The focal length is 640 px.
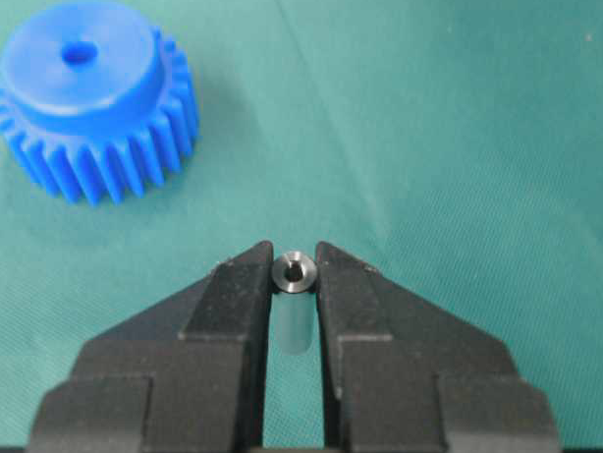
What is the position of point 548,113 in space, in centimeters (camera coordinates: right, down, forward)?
(11.1, -5.1, 28.9)

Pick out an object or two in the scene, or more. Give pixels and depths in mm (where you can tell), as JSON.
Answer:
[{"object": "shaft", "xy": [295, 302]}, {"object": "gear", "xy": [94, 95], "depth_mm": 234}]

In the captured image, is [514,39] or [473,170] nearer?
[473,170]

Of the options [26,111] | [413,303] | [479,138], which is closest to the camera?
[413,303]

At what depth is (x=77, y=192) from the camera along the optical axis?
0.26m

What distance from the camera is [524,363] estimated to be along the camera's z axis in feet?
0.74

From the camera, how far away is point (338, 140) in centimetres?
28.0

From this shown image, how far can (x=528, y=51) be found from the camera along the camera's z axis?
0.31 meters

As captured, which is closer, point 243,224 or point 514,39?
point 243,224

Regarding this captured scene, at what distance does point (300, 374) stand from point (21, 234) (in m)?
0.13

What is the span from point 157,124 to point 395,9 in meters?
0.15

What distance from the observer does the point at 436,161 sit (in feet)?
0.90

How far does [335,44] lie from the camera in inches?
12.25

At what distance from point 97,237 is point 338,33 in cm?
15.3

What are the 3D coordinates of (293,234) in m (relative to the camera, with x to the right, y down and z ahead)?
(-0.003, 0.003, 0.255)

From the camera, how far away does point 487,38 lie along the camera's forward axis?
31.4 cm

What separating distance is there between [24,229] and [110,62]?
0.248 ft

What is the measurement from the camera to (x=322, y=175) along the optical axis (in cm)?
27.0
